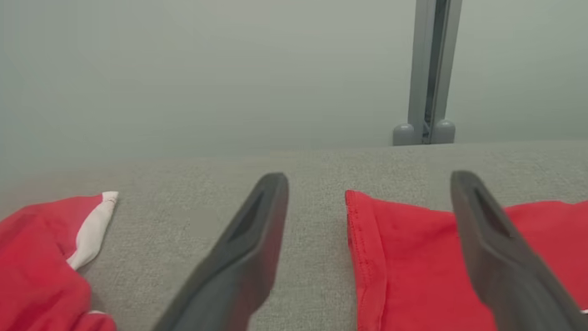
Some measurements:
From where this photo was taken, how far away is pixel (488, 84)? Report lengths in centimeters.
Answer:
Pixel (488, 84) appears at a camera distance of 66.2 cm.
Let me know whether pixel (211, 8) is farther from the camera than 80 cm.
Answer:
no
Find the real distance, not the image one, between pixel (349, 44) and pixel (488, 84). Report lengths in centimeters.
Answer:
Measured point to point, pixel (349, 44) and pixel (488, 84) are 25.5 cm apart.
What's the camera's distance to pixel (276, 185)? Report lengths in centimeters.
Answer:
From the viewpoint of this photo, pixel (276, 185) is 10.0 cm away.
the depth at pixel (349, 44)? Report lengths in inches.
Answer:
Pixel (349, 44) lies at roughly 25.2 in from the camera.
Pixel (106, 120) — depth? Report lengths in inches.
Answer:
In camera coordinates, pixel (106, 120) has a depth of 30.2 in.
